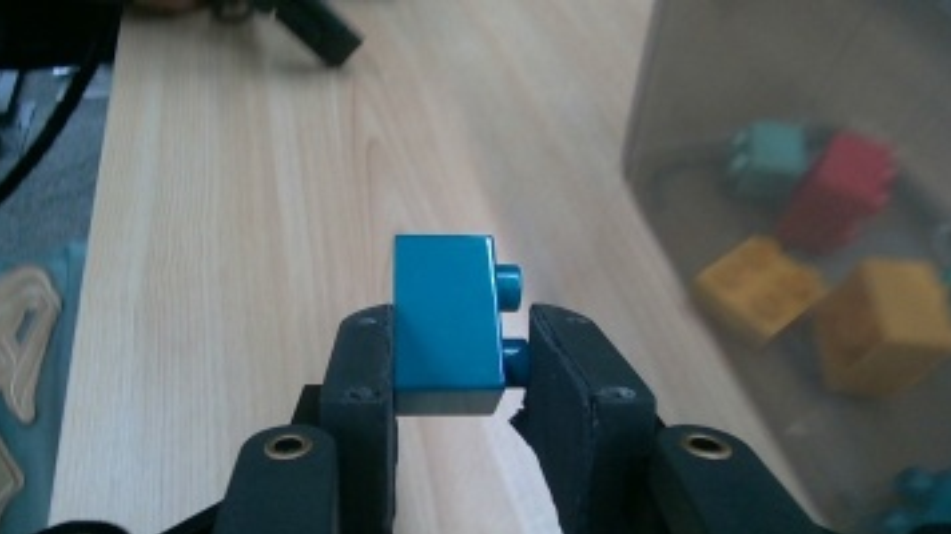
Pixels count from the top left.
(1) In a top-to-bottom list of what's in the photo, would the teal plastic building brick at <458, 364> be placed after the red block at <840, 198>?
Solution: yes
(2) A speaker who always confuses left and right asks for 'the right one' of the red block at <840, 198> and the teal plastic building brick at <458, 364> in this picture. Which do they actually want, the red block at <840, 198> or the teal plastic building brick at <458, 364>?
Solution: the teal plastic building brick
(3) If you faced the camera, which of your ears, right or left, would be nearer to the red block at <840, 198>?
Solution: left
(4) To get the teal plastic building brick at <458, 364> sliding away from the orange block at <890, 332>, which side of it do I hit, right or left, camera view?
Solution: right
